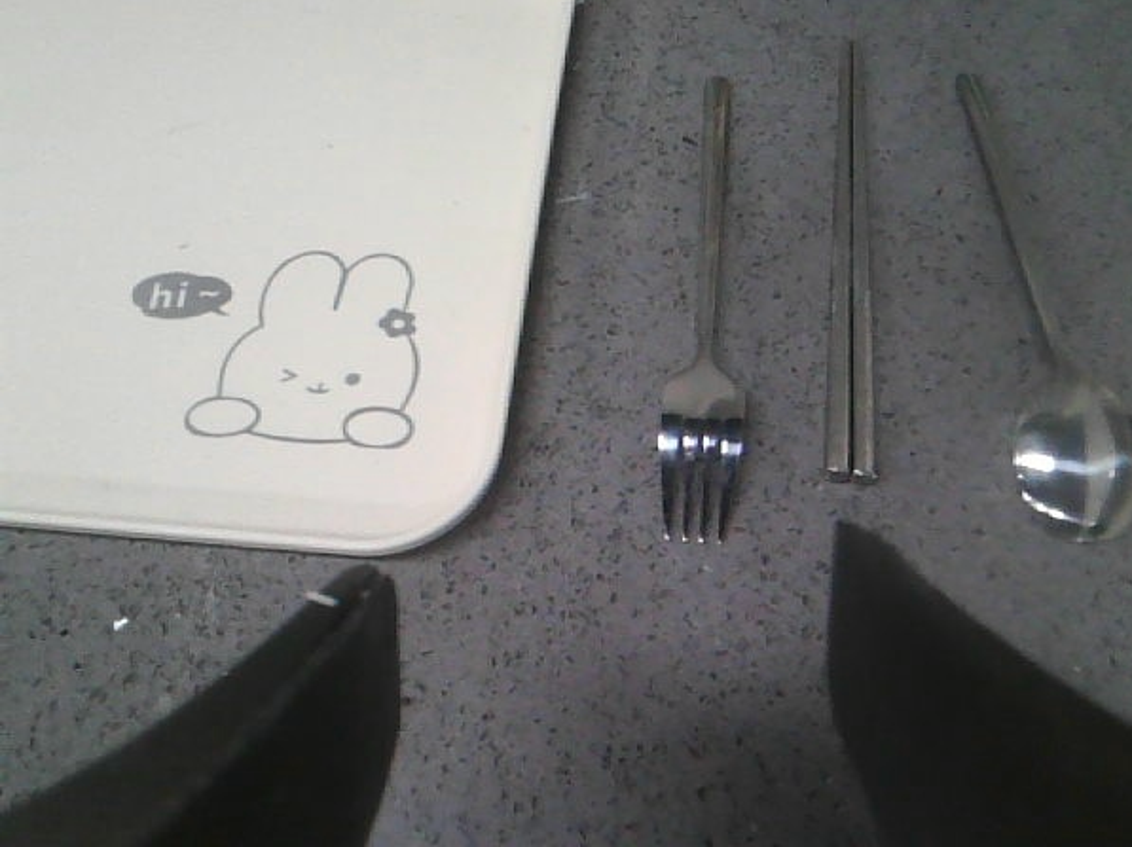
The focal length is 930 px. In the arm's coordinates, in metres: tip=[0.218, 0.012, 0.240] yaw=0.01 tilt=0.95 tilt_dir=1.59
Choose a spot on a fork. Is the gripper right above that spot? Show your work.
Fork: at (702, 444)
Spot straight below the gripper: (632, 807)
Offset right in the image ≈ 0.022 m
Offset up in the image ≈ 0.094 m
Image right, in the arm's axes = (cos(yaw), sin(yaw)) = (cos(0.01), sin(0.01)) = (1.000, 0.010)
Image up, in the arm's axes = (-sin(yaw), cos(yaw)) = (-0.010, 1.000)
Move = offset right * image right + offset up * image up = 0.022 * (1.000, 0.010) + 0.094 * (-0.010, 1.000) = (0.021, 0.094) m
Target = tip + move = (0.218, 0.012) + (0.021, 0.094) = (0.239, 0.106) m
Distance to move = sqrt(0.021^2 + 0.094^2) = 0.096 m
Lined up (within 0.02 m)? 0.096 >= 0.02, so no
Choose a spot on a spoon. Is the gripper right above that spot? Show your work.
Spoon: at (1076, 448)
Spot straight below the gripper: (632, 807)
Offset right in the image ≈ 0.129 m
Offset up in the image ≈ 0.093 m
Image right, in the arm's axes = (cos(yaw), sin(yaw)) = (cos(0.01), sin(0.01)) = (1.000, 0.010)
Image up, in the arm's axes = (-sin(yaw), cos(yaw)) = (-0.010, 1.000)
Move = offset right * image right + offset up * image up = 0.129 * (1.000, 0.010) + 0.093 * (-0.010, 1.000) = (0.128, 0.094) m
Target = tip + move = (0.218, 0.012) + (0.128, 0.094) = (0.346, 0.106) m
Distance to move = sqrt(0.128^2 + 0.094^2) = 0.159 m
Lined up (within 0.02 m)? 0.159 >= 0.02, so no
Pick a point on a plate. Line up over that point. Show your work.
Plate: at (275, 144)
Spot straight below the gripper: (632, 807)
Offset right in the image ≈ -0.123 m
Offset up in the image ≈ 0.217 m
Image right, in the arm's axes = (cos(yaw), sin(yaw)) = (cos(0.01), sin(0.01)) = (1.000, 0.010)
Image up, in the arm's axes = (-sin(yaw), cos(yaw)) = (-0.010, 1.000)
Move = offset right * image right + offset up * image up = -0.123 * (1.000, 0.010) + 0.217 * (-0.010, 1.000) = (-0.125, 0.216) m
Target = tip + move = (0.218, 0.012) + (-0.125, 0.216) = (0.093, 0.228) m
Distance to move = sqrt((-0.125)^2 + 0.216^2) = 0.250 m
Lined up to begin with (within 0.02 m)? 0.250 >= 0.02, so no
